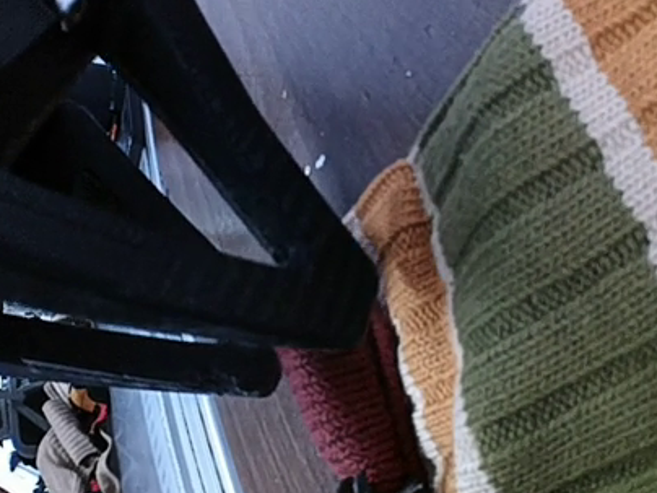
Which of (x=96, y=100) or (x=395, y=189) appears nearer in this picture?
(x=395, y=189)

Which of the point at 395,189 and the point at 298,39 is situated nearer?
the point at 395,189

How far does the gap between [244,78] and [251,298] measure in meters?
0.131

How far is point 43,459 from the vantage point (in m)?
0.548

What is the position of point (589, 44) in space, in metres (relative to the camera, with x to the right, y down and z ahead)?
(0.033, -0.025, 0.061)

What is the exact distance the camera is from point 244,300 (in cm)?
7.3

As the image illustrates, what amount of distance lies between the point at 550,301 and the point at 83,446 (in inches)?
23.07

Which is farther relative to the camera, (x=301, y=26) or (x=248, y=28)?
(x=248, y=28)

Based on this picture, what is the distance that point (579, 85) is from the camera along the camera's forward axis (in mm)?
62

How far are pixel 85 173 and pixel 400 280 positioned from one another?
0.071 metres

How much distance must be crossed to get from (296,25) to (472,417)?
120mm

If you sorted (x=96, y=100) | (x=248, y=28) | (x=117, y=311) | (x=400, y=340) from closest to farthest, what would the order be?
(x=117, y=311) → (x=400, y=340) → (x=248, y=28) → (x=96, y=100)

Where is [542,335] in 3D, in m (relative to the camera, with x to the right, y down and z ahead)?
(0.027, 0.012, 0.066)

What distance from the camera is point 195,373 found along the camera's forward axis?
104 millimetres

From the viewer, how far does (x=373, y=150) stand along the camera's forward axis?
0.376 feet

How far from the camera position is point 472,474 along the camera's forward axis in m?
0.071

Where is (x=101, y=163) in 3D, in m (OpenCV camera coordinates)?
(-0.051, -0.018, 0.115)

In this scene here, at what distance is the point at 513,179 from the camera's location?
7.0 cm

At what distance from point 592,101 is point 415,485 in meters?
0.068

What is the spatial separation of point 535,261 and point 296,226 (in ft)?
0.115

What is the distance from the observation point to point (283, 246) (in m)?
0.084

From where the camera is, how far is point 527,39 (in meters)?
0.067

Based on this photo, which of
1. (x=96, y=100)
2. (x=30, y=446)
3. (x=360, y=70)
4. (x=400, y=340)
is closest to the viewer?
(x=400, y=340)
